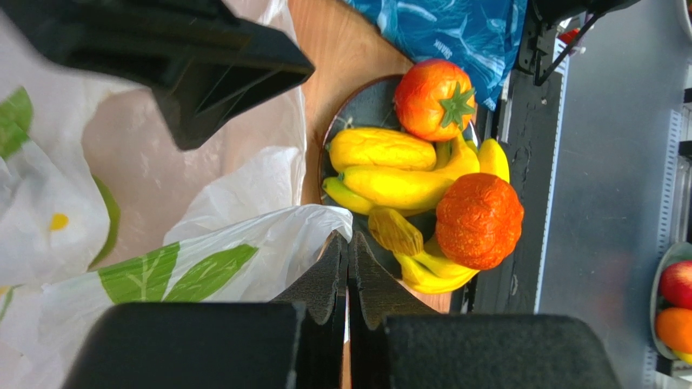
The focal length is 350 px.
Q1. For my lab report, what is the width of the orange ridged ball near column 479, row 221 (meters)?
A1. Around 0.075 m, I'd say.

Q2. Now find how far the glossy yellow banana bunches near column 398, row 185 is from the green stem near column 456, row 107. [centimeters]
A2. Just about 9.8 cm.

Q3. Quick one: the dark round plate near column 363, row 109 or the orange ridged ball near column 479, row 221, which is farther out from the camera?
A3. The dark round plate is farther.

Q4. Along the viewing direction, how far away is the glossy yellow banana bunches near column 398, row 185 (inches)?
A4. The glossy yellow banana bunches near column 398, row 185 sits about 11.7 in away.

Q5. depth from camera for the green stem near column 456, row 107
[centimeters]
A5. I'd say 32.5 cm.

